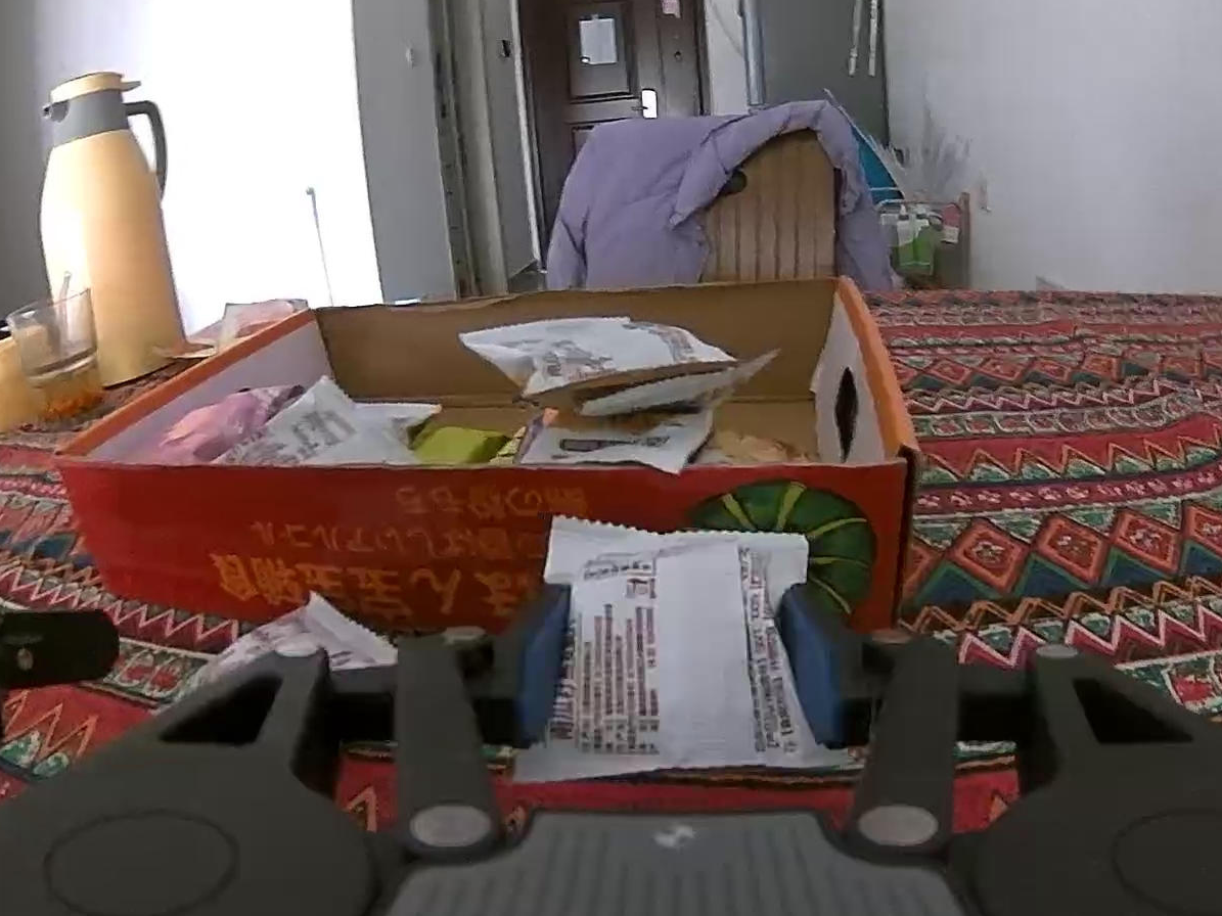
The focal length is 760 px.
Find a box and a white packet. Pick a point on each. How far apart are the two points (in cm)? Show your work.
Box: pixel (434, 545), depth ≈ 21.6 cm
White packet: pixel (673, 440), depth ≈ 21.3 cm
Offset across the image ≈ 7.8 cm
Depth offset = 21.6 - 21.3 = 0.3 cm
Total distance = √(offset across the image² + depth offset²) = √(7.8² + 0.3²) = 7.8 cm
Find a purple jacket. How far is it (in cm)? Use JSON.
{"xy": [638, 185], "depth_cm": 117.4}
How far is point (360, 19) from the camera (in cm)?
239.2
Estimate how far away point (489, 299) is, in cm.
42.7
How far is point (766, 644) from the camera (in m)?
0.132
